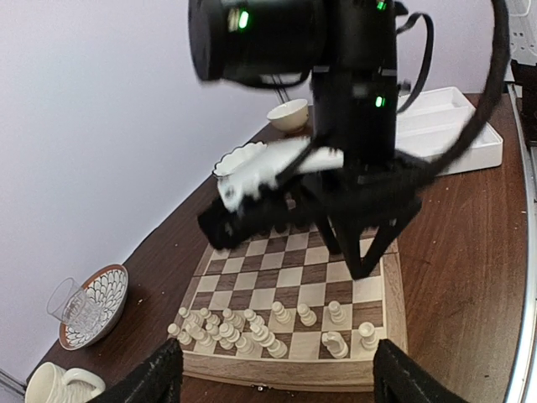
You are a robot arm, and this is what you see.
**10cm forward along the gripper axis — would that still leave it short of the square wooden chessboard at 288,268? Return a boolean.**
true

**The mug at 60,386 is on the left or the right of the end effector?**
left

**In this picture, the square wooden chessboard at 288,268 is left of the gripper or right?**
right

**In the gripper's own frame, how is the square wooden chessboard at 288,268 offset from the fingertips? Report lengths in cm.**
right: 1.1, then down: 12.0, then forward: 22.0

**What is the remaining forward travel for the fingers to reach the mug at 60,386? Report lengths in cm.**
6.4

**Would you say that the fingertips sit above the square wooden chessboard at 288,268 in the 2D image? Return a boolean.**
false

